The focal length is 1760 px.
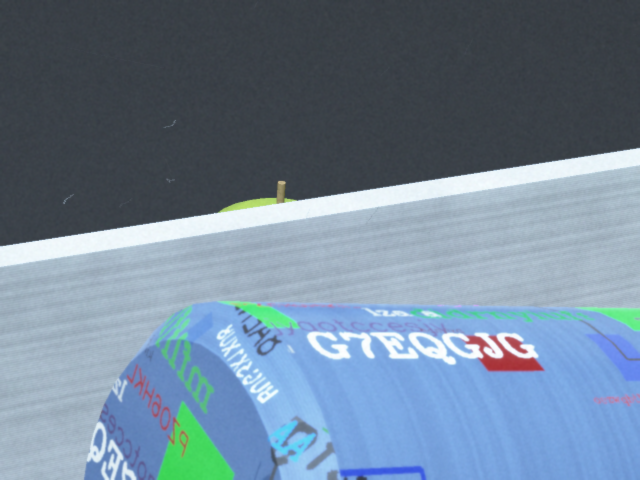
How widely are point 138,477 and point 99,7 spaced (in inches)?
24.59

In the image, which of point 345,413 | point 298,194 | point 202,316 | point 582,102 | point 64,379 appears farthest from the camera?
point 582,102

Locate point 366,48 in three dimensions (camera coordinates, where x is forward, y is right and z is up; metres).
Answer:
(0.865, 0.023, 0.094)

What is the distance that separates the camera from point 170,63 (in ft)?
2.72

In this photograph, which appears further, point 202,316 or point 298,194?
point 298,194

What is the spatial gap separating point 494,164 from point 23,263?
1.281 ft

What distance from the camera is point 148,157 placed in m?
0.73

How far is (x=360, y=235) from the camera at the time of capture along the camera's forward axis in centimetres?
43.0

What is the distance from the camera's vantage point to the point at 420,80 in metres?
0.83

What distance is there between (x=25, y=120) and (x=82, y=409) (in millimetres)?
361

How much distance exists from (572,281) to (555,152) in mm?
304

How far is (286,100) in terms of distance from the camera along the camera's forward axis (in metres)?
0.80

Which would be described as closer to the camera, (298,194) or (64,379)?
(64,379)

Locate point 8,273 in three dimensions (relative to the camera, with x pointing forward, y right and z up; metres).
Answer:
(0.389, -0.069, -0.007)

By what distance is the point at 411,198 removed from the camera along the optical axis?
43.4 cm

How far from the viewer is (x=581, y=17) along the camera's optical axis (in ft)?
3.05

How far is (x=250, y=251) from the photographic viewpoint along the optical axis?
0.42 meters

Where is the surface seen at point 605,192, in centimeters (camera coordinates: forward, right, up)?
(46.1, 7.5, 1.2)

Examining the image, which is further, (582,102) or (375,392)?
(582,102)

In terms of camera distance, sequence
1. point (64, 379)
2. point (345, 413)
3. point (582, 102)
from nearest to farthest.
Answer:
point (345, 413)
point (64, 379)
point (582, 102)

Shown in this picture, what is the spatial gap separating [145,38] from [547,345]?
0.59 meters

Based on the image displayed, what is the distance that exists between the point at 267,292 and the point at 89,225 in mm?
261

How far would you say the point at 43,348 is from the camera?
40.2 cm
